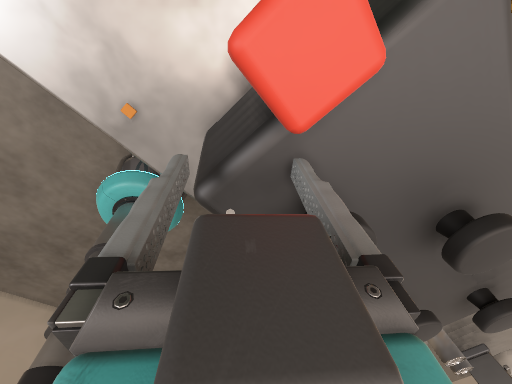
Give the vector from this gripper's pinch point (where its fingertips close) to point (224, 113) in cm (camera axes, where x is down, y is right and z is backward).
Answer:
(-9.6, -3.6, -14.6)

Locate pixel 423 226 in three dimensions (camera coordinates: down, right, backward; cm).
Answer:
(3.8, 18.7, -23.5)

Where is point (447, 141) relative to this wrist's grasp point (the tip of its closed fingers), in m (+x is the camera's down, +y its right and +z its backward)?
(-0.022, 0.173, -0.011)

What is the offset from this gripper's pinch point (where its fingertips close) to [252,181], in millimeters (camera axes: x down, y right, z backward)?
(12, 8, -7)

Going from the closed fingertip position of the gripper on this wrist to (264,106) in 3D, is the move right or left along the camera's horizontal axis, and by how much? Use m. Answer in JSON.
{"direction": "right", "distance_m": 0.019}

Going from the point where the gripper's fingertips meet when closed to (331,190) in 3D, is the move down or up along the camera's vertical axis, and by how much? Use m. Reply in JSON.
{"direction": "down", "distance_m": 0.020}

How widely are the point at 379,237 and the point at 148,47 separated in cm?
35.5

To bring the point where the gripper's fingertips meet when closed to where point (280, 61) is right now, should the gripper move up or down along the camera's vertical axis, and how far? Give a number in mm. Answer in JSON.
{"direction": "up", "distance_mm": 38}

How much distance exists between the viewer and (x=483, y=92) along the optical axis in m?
0.16

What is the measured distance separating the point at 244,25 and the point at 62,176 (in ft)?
5.08

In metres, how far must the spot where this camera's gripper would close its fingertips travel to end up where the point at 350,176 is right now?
0.10

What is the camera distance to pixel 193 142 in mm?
330

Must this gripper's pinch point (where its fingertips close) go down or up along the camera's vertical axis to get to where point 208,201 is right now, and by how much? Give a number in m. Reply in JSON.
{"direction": "down", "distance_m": 0.029}

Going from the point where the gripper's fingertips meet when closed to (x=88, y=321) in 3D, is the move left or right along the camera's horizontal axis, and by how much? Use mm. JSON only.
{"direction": "left", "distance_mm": 27}

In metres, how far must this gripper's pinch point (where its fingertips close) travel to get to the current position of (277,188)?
0.04

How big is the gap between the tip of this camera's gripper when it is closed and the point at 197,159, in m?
0.20

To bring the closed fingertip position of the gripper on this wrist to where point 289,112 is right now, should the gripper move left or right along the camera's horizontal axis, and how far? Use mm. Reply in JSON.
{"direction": "right", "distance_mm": 28}

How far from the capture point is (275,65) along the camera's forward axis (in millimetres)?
96

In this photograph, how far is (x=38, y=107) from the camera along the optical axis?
996 millimetres

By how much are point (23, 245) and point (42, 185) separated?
0.56m
